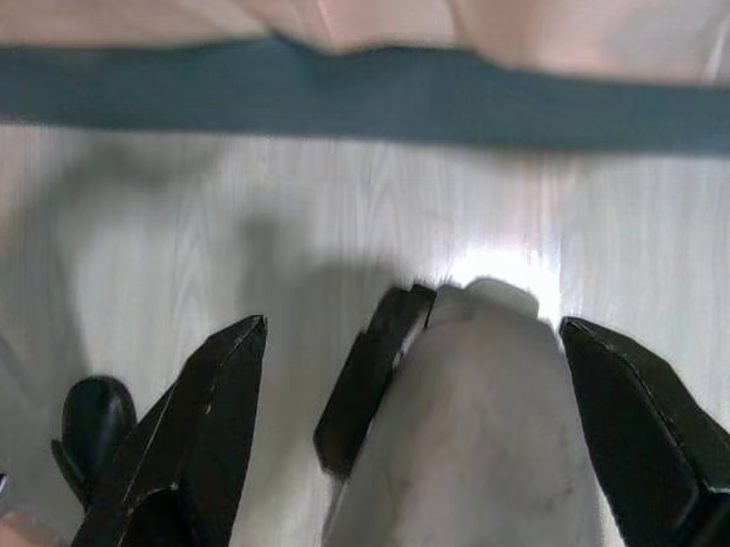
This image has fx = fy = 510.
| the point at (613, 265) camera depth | 20.2 inches |
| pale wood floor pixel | (223, 223) |
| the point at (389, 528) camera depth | 4.4 inches |
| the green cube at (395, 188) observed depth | not in frame |
